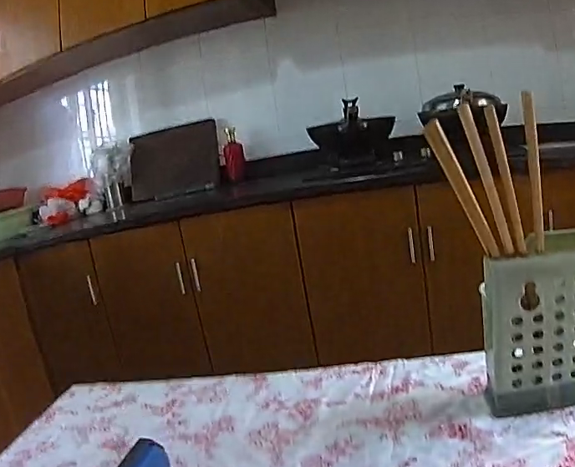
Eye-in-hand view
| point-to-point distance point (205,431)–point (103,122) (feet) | 7.0 |
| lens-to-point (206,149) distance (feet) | 7.0 |
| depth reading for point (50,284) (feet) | 6.0 |
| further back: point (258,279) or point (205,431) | point (258,279) |
